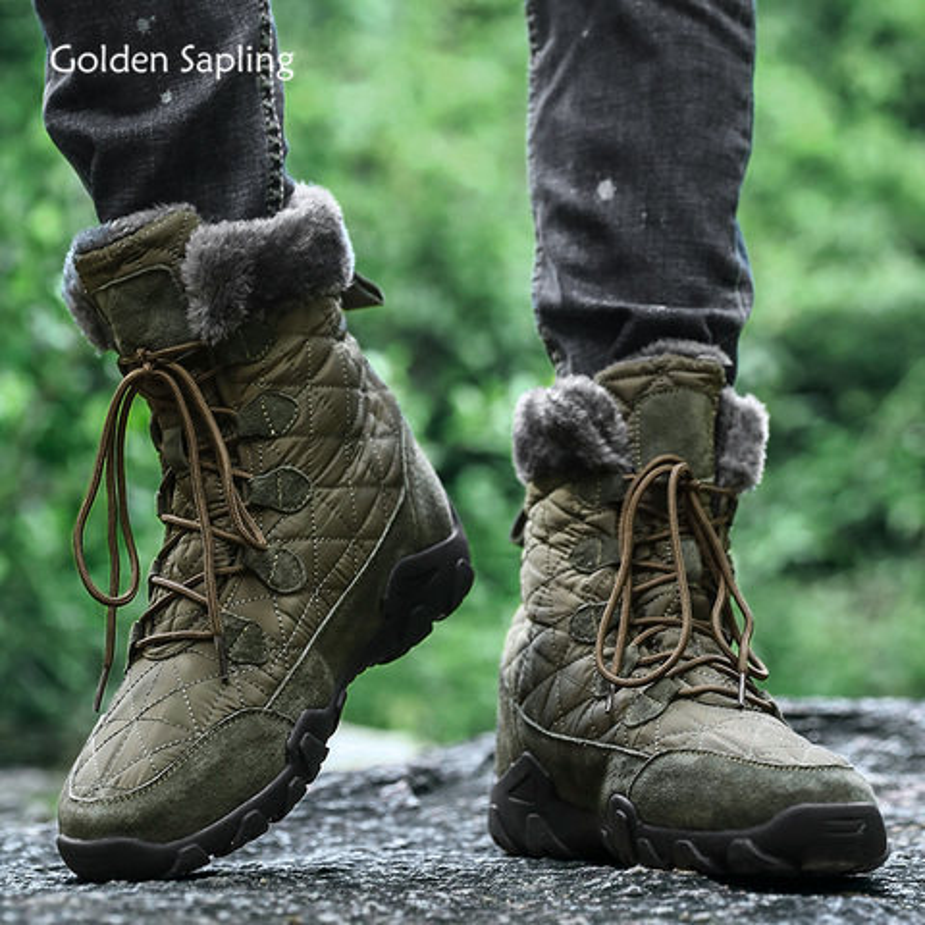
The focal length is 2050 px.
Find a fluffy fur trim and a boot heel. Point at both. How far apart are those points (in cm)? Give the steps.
Fluffy fur trim: pixel (234, 264), depth ≈ 94.3 cm
Boot heel: pixel (424, 592), depth ≈ 103.4 cm
Offset in the image plane ≈ 17.8 cm
Depth offset = 103.4 − 94.3 = 9.1 cm
Distance = √(offset in the image plane² + depth offset²) = √(17.8² + 9.1²) = 20.0 cm
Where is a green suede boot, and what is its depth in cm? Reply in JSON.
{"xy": [243, 528], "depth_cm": 95.9}
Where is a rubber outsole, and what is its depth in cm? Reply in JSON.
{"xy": [309, 737], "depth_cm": 95.7}
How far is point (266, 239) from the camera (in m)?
0.956
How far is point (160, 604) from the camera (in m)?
0.968
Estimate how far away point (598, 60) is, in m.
1.043
